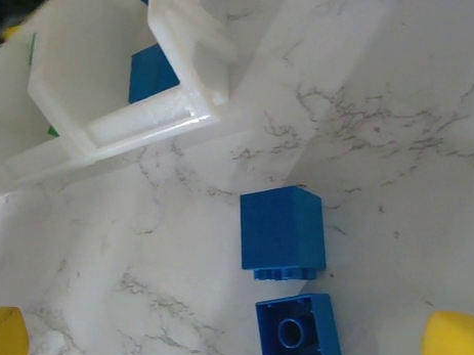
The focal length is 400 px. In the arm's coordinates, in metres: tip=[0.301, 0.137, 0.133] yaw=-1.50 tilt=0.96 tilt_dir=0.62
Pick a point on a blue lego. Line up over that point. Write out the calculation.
Blue lego: pixel (282, 228)
Spot straight below the gripper: (383, 323)
Offset right in the image ≈ -0.031 m
Offset up in the image ≈ 0.042 m
Image right, in the arm's axes = (cos(yaw), sin(yaw)) = (cos(-1.50), sin(-1.50)) = (0.071, -0.997)
Image up, in the arm's axes = (-sin(yaw), cos(yaw)) = (0.997, 0.071)
Move = offset right * image right + offset up * image up = -0.031 * (0.071, -0.997) + 0.042 * (0.997, 0.071) = (0.040, 0.034) m
Goal = tip + move = (0.301, 0.137) + (0.040, 0.034) = (0.341, 0.171) m
Length of the move = sqrt(0.040^2 + 0.034^2) = 0.052 m
Lined up already (within 0.02 m)? 0.052 >= 0.02, so no
